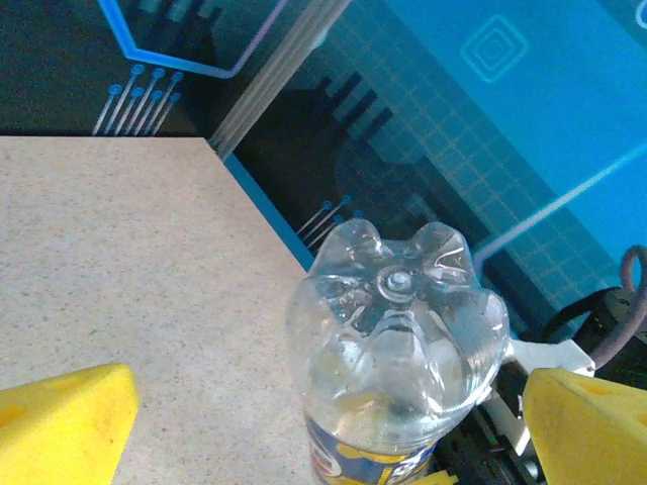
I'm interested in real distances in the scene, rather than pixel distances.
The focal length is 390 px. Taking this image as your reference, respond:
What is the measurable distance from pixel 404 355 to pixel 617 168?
0.619 metres

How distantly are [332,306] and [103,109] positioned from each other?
0.604 m

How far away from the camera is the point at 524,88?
0.583 m

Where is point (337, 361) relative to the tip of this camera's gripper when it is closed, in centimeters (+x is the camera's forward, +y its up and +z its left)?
(1.2, 0.2, -0.2)

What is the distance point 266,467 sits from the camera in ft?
1.505

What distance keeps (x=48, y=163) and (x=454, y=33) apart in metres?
0.614

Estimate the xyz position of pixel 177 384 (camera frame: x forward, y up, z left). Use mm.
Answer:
(448, -163, 167)

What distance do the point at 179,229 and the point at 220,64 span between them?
11.41 inches

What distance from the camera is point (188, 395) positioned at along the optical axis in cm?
44.8

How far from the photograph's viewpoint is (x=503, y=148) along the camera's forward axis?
0.614 m

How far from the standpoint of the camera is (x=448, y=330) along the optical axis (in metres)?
0.097

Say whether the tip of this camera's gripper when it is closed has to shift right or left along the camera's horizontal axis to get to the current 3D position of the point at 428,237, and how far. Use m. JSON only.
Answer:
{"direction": "right", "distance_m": 0.029}

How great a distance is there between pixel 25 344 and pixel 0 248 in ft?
0.369

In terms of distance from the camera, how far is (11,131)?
1.637 ft

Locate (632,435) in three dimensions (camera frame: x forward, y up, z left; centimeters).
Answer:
(6.2, -3.1, -4.9)

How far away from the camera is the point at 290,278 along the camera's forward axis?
70.8cm

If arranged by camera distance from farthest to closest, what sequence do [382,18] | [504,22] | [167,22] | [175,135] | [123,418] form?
[175,135] > [382,18] > [504,22] > [167,22] > [123,418]

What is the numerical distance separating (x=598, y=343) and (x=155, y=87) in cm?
63.7

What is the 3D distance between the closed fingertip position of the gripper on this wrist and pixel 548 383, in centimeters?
4.8

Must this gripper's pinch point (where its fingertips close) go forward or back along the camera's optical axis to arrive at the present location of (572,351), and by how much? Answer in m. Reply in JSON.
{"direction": "forward", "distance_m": 0.091}

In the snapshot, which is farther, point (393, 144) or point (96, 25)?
point (393, 144)

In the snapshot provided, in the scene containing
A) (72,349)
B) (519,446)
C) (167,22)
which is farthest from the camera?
(167,22)

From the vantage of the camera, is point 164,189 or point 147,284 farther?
point 164,189

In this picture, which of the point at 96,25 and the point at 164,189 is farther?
the point at 164,189

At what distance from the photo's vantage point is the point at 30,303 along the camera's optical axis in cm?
39.5

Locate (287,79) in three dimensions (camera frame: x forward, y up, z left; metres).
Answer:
(0.751, 0.312, 0.069)

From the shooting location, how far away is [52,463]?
0.068 meters
